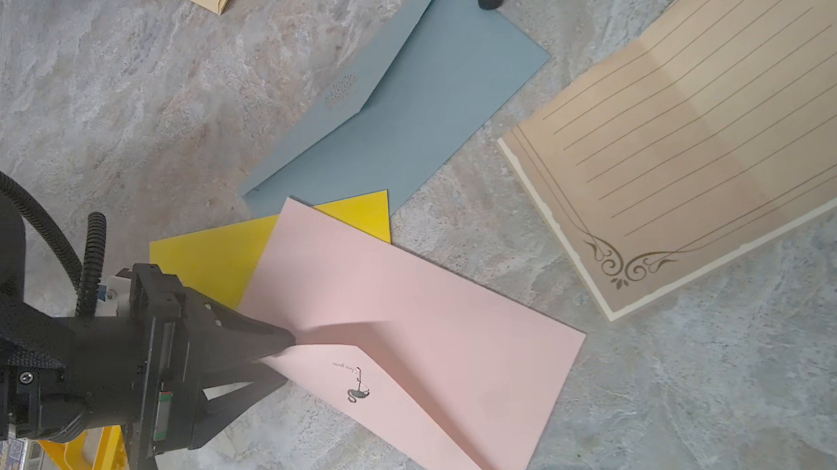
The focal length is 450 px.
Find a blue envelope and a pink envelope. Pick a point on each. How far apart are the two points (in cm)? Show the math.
Blue envelope: at (446, 60), depth ≈ 31.3 cm
Pink envelope: at (460, 359), depth ≈ 28.0 cm
Difference in the image plane ≈ 19.0 cm
Depth difference = 31.3 − 28.0 = 3.3 cm
Distance = √(difference in the image plane² + depth difference²) = √(19.0² + 3.3²) = 19.3 cm
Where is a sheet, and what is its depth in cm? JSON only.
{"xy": [818, 69], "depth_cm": 23.1}
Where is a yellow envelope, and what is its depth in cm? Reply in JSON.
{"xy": [212, 259], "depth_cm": 36.5}
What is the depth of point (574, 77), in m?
0.280
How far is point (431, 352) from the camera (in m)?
0.288
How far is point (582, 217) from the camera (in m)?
0.266
